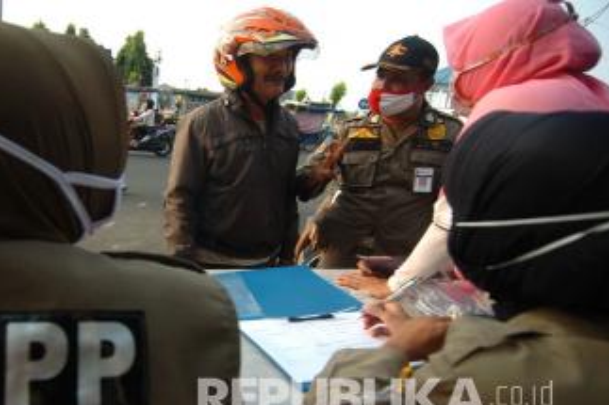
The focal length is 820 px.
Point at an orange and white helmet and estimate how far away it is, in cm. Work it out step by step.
Pixel: (257, 42)
Endpoints: (213, 63), (300, 21)
Size in the image = √((300 - 213)² + (63 - 21)²) = 97 px
Actual size ≈ 29.7 cm
Distance from the camera = focal length × actual size / size in the image = 820 × 29.7 / 97 = 251.1 cm
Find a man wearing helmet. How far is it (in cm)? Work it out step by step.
Pixel: (240, 151)
Endpoints: (217, 266), (268, 8)
Size in the image = √((268 - 217)² + (266 - 8)²) = 263 px
Actual size ≈ 84.9 cm
Distance from the camera = focal length × actual size / size in the image = 820 × 84.9 / 263 = 264.7 cm
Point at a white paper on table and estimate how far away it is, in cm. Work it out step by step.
Pixel: (308, 341)
Endpoints: (255, 343), (381, 340)
Size in the image = √((381 - 255)² + (343 - 340)²) = 126 px
Actual size ≈ 28.2 cm
Distance from the camera = focal length × actual size / size in the image = 820 × 28.2 / 126 = 183.5 cm
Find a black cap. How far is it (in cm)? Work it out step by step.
Pixel: (408, 55)
Endpoints: (362, 68), (436, 53)
Size in the image = √((436 - 362)² + (68 - 53)²) = 76 px
Actual size ≈ 24.8 cm
Distance from the camera = focal length × actual size / size in the image = 820 × 24.8 / 76 = 267.6 cm
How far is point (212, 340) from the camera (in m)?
1.44
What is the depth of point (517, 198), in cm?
143.8
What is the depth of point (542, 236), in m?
1.43
